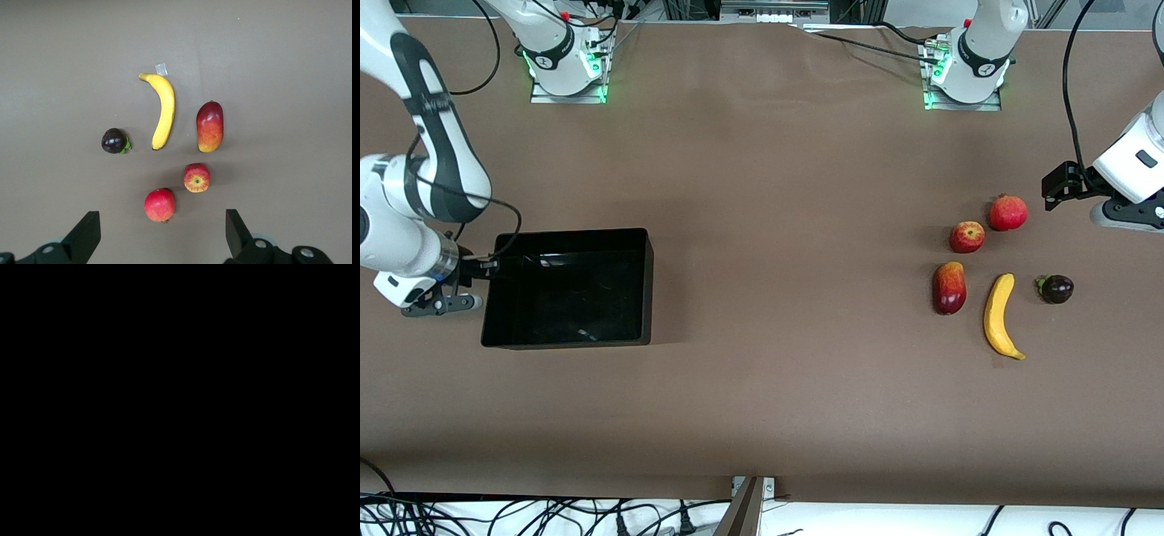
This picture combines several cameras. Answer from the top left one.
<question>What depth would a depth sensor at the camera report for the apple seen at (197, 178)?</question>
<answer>That's 49.7 centimeters.</answer>
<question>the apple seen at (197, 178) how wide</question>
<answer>Around 6.2 centimeters, I'd say.</answer>
